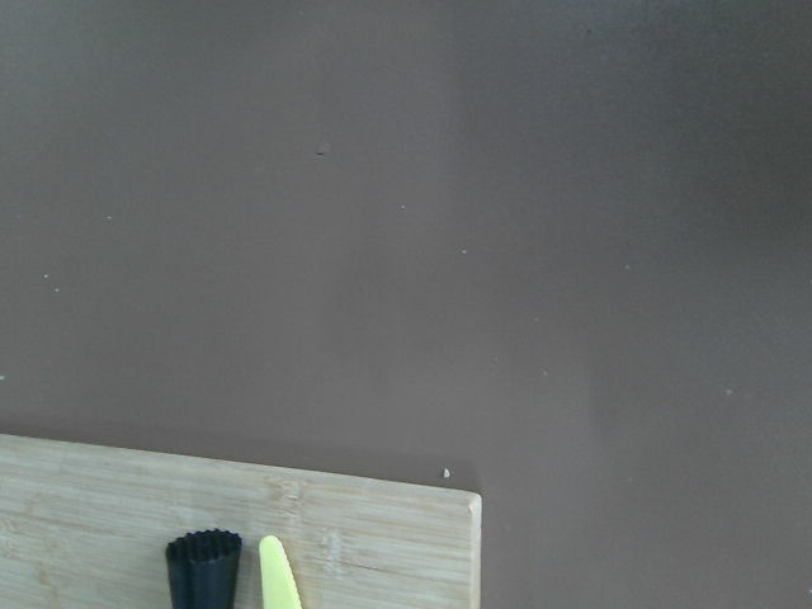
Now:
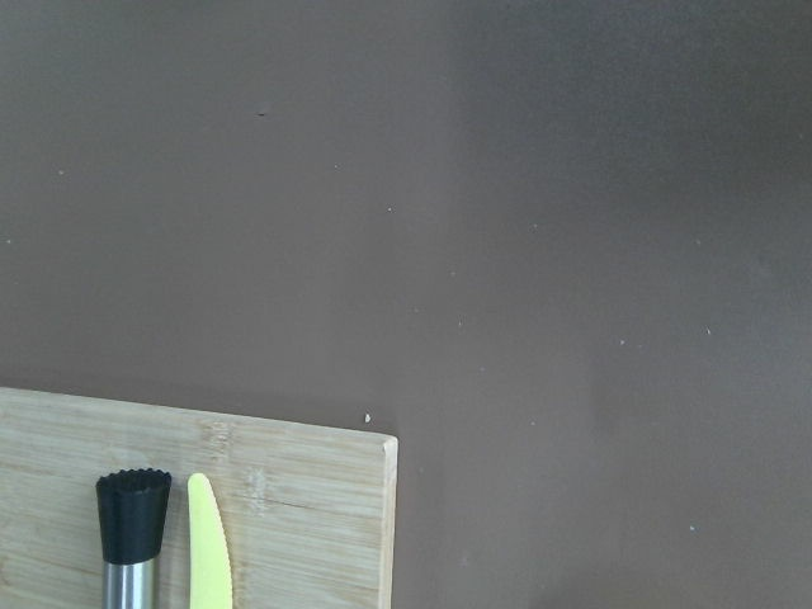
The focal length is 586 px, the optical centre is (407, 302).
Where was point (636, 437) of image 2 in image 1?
[744, 493]
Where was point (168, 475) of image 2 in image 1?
[237, 536]
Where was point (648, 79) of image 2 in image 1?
[746, 108]
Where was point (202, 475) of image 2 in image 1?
[274, 537]
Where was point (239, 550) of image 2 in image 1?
out of view
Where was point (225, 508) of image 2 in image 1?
[298, 570]
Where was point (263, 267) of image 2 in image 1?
[327, 314]
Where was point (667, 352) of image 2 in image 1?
[777, 402]
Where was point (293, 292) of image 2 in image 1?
[361, 340]
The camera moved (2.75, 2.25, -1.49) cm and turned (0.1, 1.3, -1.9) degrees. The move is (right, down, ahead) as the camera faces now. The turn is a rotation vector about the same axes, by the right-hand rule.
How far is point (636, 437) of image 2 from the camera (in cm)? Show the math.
Same point in image 1: (744, 493)
Lens distortion: small
With the camera's turn undone = (744, 493) rotated by (-0.1, -1.3, 1.9) degrees = (720, 502)
Shift in x = 720 − 636 = 84 px
Pixels from centre = 720 − 407 = 313 px
Depth = (focal length × move right − pixels from centre × move ahead) ÷ shift = (586 × 2.75 − 313 × (-1.49)) ÷ 84 = (1611.5 − (-466.37)) ÷ 84 = 2077.87 ÷ 84 = 24.7 cm
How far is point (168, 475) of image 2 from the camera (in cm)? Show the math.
Same point in image 1: (237, 536)
Lens distortion: small
With the camera's turn undone = (237, 536) rotated by (-0.1, -1.3, 1.9) degrees = (215, 533)
Shift in y = 533 − 475 = 58 px
Pixels from centre = 533 − 302 = 231 px
Depth = (focal length × move down − pixels from centre × move ahead) ÷ shift = (586 × 2.25 − 231 × (-1.49)) ÷ 58 = (1318.5 − (-344.19)) ÷ 58 = 1662.69 ÷ 58 = 28.7 cm
